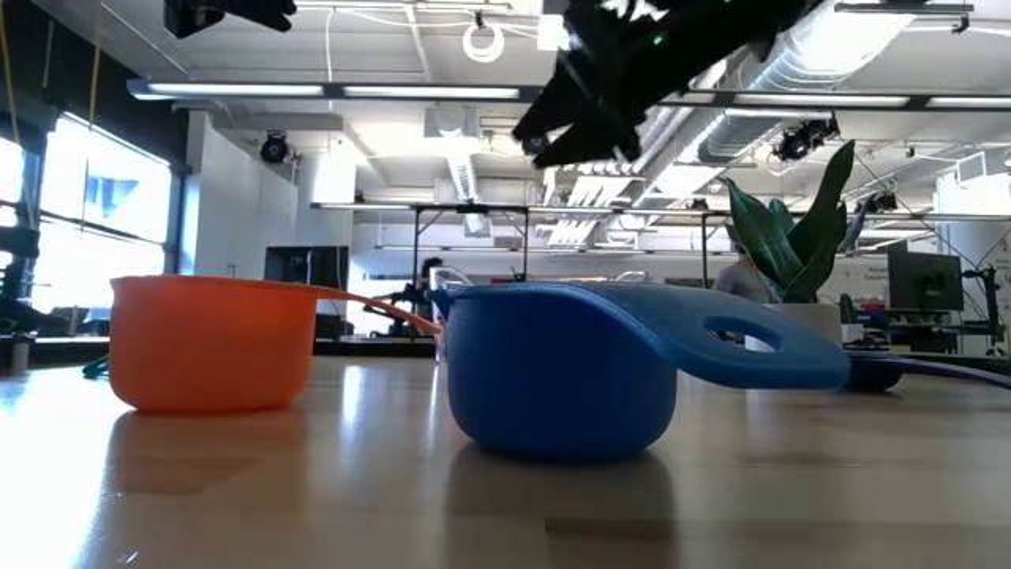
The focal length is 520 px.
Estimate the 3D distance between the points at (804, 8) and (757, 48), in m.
0.061
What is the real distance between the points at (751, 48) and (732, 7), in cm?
4.7
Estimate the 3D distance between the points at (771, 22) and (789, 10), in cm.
3.3
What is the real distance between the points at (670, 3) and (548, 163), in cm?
16.4
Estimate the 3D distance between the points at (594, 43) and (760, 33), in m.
0.146
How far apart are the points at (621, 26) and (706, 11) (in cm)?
6.5
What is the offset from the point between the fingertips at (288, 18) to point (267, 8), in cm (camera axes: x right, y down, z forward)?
-1.7, -0.8, 0.1
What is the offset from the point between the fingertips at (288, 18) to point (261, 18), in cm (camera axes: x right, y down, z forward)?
-2.2, 0.0, 0.0
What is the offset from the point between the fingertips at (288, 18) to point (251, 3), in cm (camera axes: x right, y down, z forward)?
-2.8, -0.9, -0.4
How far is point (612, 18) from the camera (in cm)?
42.0
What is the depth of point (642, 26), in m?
0.421
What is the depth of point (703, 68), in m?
0.422
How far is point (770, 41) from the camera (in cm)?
39.6
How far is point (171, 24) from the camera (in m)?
0.450
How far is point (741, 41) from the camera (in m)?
0.413
